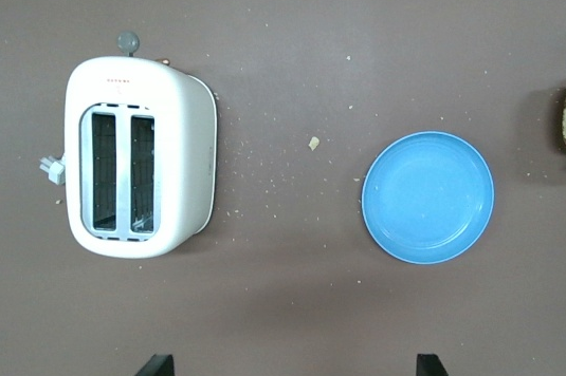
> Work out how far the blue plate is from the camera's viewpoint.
roughly 62.0 cm
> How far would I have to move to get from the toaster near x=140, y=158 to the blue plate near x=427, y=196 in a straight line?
roughly 40.0 cm
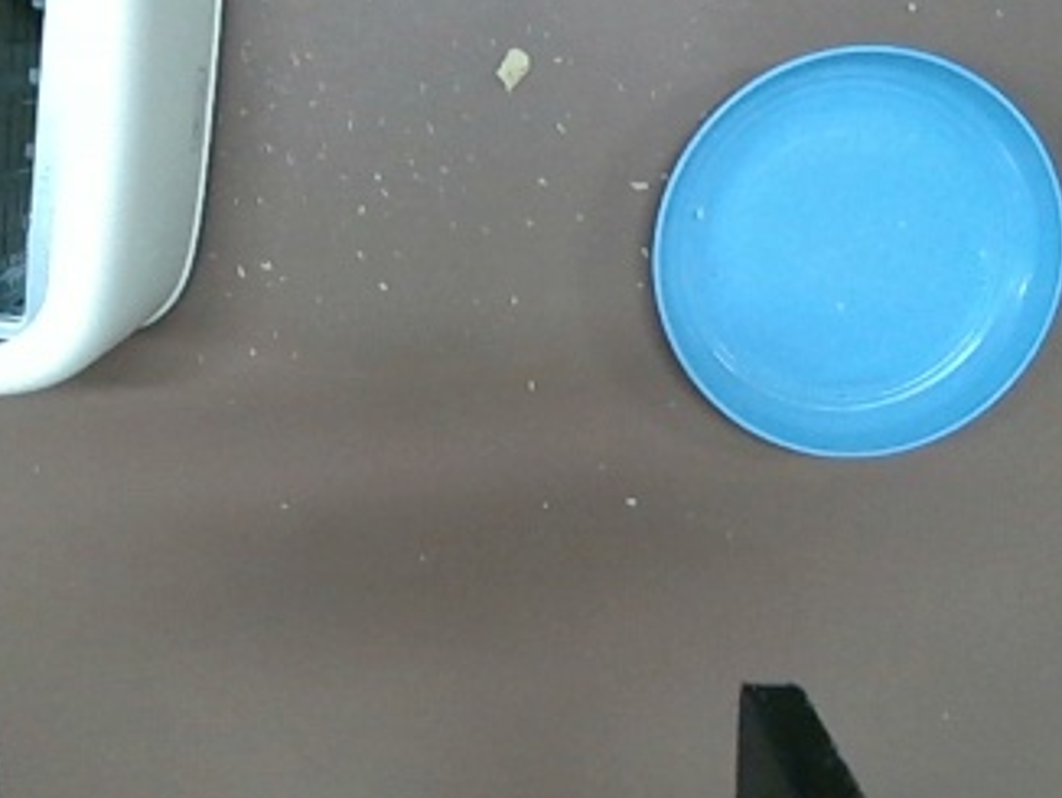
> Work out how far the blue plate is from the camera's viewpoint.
roughly 61.5 cm
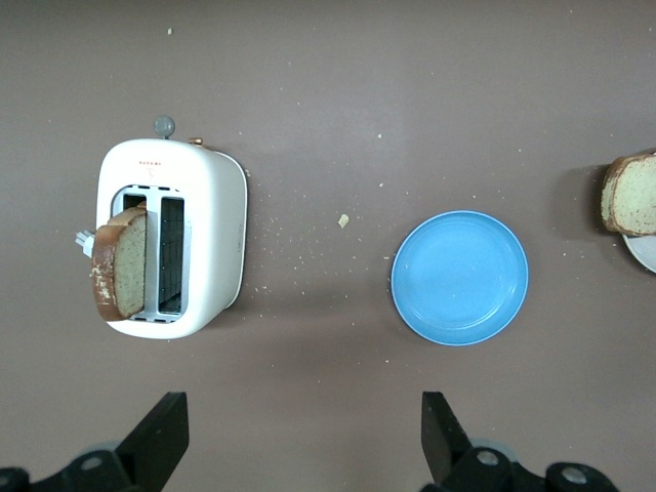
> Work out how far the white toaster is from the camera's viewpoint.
roughly 43.1 cm
